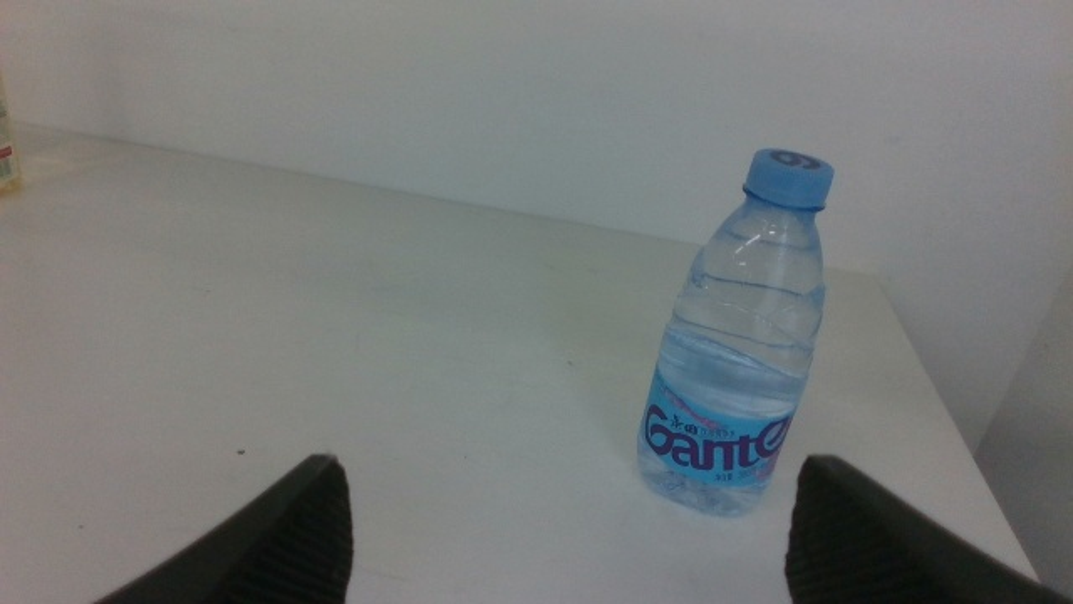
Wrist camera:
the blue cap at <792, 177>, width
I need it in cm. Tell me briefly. For the blue cap at <792, 177>, the width is 2.9 cm.
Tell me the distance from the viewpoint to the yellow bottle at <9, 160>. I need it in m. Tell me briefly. From where the picture was taken, the yellow bottle at <9, 160> is about 0.543 m away.
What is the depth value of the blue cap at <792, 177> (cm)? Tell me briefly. The range from the camera to the blue cap at <792, 177> is 28.9 cm.
